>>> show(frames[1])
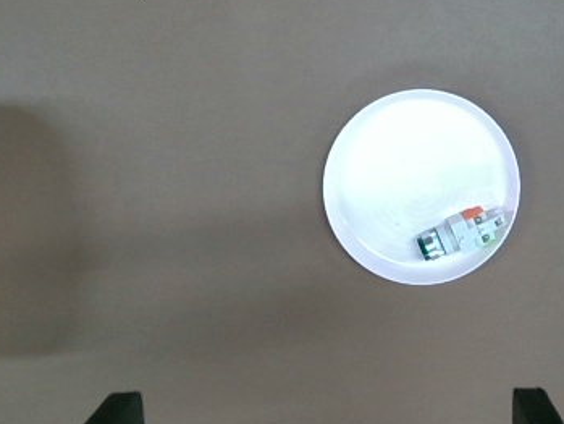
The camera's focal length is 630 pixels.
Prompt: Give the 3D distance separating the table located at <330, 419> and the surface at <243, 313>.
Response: approx 14.0 cm

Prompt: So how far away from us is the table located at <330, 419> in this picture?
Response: 64.3 cm from the camera.

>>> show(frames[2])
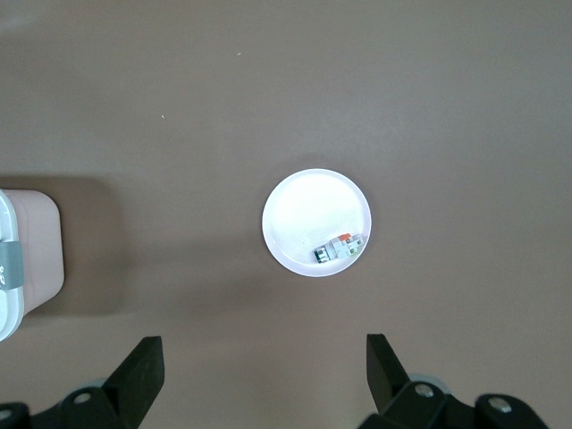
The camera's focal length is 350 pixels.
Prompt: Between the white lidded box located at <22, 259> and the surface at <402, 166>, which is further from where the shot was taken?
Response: That would be the surface at <402, 166>.

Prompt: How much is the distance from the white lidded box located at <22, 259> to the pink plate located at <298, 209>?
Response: The distance is about 41.3 cm.

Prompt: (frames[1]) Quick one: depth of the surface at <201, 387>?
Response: I'd say 65.9 cm.

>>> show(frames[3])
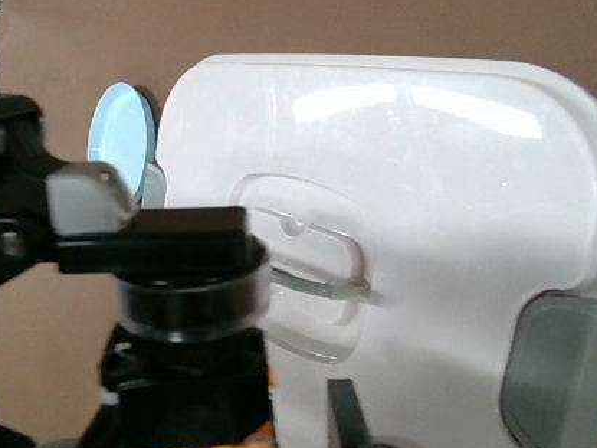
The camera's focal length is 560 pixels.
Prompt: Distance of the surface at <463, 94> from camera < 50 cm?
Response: yes

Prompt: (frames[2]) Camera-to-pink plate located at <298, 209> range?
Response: It's about 59.7 cm away.

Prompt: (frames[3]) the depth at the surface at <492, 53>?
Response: It's roughly 39.4 cm from the lens.

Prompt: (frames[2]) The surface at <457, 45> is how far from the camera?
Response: 56.5 cm, roughly.

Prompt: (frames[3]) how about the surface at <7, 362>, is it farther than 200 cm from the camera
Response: no

